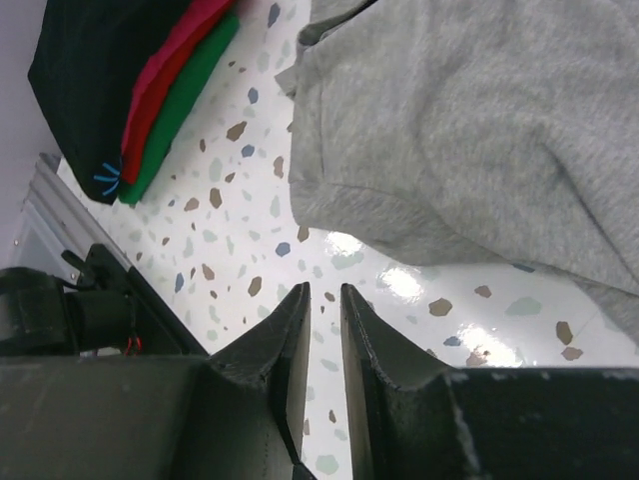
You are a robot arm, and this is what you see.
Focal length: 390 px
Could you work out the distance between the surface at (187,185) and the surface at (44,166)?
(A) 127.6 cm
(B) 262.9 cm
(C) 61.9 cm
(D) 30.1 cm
(D) 30.1 cm
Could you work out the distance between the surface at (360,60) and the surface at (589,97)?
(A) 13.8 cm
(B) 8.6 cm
(A) 13.8 cm
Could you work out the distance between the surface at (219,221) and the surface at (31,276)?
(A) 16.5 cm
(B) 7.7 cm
(A) 16.5 cm
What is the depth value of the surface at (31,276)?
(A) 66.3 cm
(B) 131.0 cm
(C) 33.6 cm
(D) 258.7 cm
(C) 33.6 cm
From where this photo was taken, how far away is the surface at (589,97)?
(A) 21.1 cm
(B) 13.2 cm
(A) 21.1 cm
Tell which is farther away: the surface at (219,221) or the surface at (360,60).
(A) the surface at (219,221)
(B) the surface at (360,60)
(A) the surface at (219,221)
